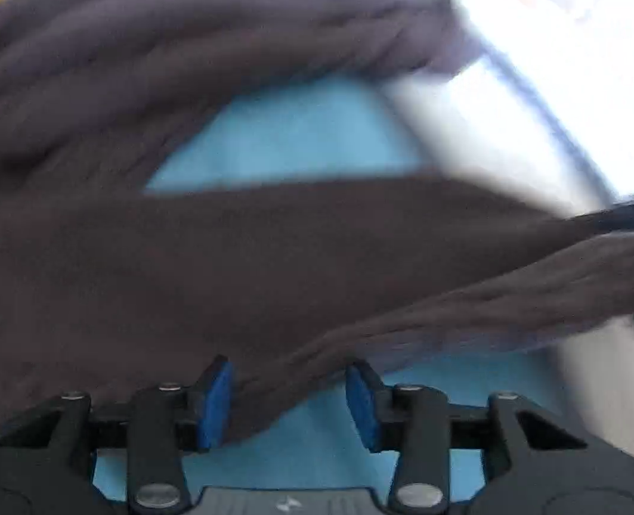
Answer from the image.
| distance camera to the dark brown knit sweater @ (101, 253) | 188mm |
| distance camera to the surface at (424, 487) | 64mm |
| distance camera to the blue sheet @ (291, 145) | 278mm |
| distance camera to the surface at (236, 162) | 262mm |
| distance camera to the surface at (543, 461) | 65mm |
| distance camera to the surface at (284, 171) | 265mm |
